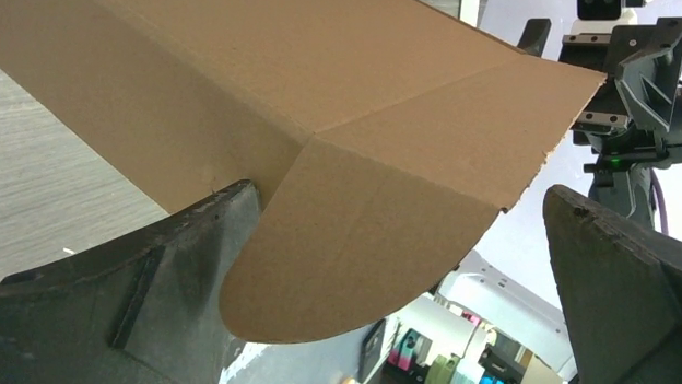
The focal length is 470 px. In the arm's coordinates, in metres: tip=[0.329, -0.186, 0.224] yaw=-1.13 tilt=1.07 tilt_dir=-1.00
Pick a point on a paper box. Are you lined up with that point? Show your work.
Paper box: pixel (232, 64)
Going straight down, the gripper lands at: (19, 17)
Gap right in the image ≈ -0.003 m
Gap up in the image ≈ 0.027 m (measured parallel to the ground, though from here the point appears below the landing spot)
Image right, in the arm's axes = (cos(yaw), sin(yaw)) = (cos(-1.13), sin(-1.13)) = (0.427, -0.904)
Image up, in the arm's axes = (-sin(yaw), cos(yaw)) = (0.904, 0.427)
Move = gap right × image right + gap up × image up = -0.003 × (0.427, -0.904) + 0.027 × (0.904, 0.427) = (0.023, 0.014) m
New position = tip + move = (0.329, -0.186) + (0.023, 0.014) = (0.352, -0.172) m
Length of the move = √(0.023² + 0.014²) = 0.027 m
Lined up (within 0.02 m)? 0.027 ≥ 0.02, so no
